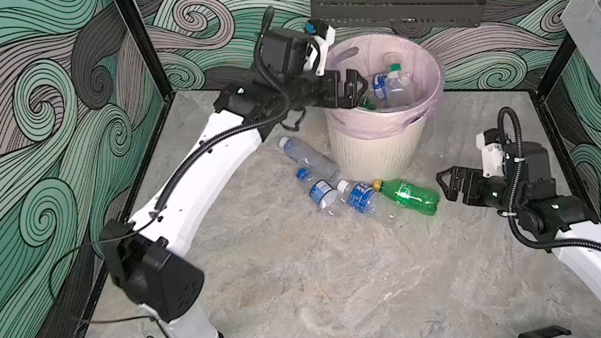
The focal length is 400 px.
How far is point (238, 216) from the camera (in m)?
0.97
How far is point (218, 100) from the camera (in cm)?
53.1
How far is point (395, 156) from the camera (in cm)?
92.2
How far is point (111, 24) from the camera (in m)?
0.98
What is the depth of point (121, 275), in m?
0.46
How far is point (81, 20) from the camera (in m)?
0.87
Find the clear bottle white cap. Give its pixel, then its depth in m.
(306, 157), 1.025 m
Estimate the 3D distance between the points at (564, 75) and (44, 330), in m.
1.41
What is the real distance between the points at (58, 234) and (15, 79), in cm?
32.0
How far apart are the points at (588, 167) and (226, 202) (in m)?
0.96
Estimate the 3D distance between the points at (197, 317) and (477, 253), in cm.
62.0
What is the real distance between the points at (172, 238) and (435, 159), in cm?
78.5
